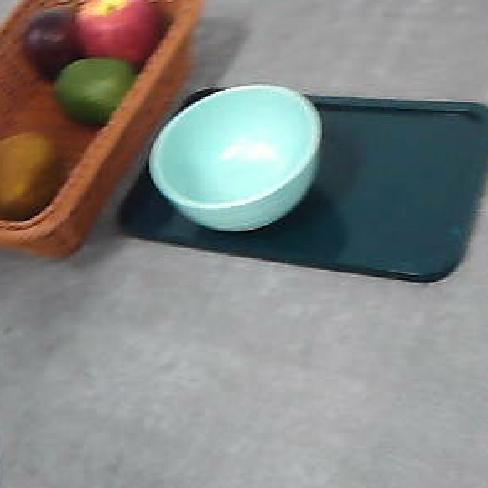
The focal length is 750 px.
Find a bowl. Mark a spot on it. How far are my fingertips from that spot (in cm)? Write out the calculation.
Where the fingertips would meet: at (277, 451), depth ≈ 12.3 cm
Bowl: at (237, 155), depth ≈ 58.2 cm
Ahead = object depth - fingertip depth = 58.2 - 12.3 = 45.9 cm
Right of the fingertips ≈ -2.8 cm
Down from the fingertips ≈ -11.8 cm
Distance = sqrt(ahead^2 + right^2 + down^2) = sqrt(45.9^2 + (-2.8)^2 + (-11.8)^2) = 47.5 cm
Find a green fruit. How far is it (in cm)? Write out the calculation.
Location: (94, 88)
Edge pixels: (70, 116), (111, 58)
Size in pixels = sqrt((111 - 70)^2 + (116 - 58)^2) = 71 px
Physical size ≈ 5.9 cm
Distance = focal length * physical size / size in pixels = 750 * 5.9 / 71 = 62.3 cm
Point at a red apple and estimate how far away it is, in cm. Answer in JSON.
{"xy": [119, 24], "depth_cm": 63.3}
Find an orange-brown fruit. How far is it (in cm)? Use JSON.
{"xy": [19, 173], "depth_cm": 57.2}
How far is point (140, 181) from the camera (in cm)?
61.4
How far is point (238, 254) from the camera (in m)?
0.545
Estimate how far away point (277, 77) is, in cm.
65.7
